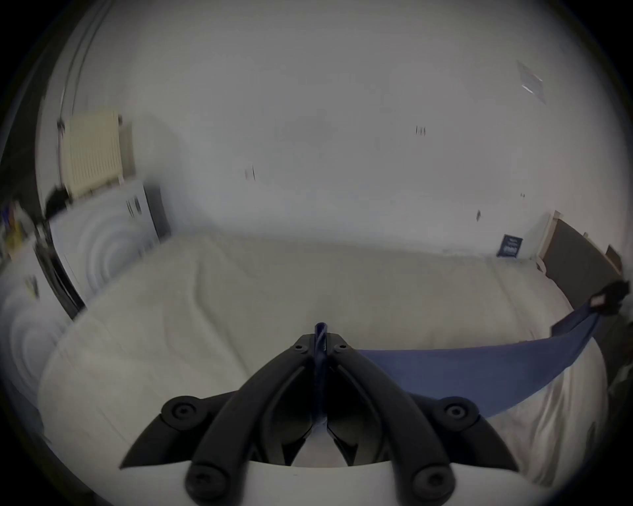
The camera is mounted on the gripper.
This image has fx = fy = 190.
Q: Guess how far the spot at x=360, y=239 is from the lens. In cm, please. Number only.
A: 75.3
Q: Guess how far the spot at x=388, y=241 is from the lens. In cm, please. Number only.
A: 73.4
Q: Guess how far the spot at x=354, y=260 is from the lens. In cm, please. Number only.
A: 55.2
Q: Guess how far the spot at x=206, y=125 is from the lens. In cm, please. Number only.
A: 59.0
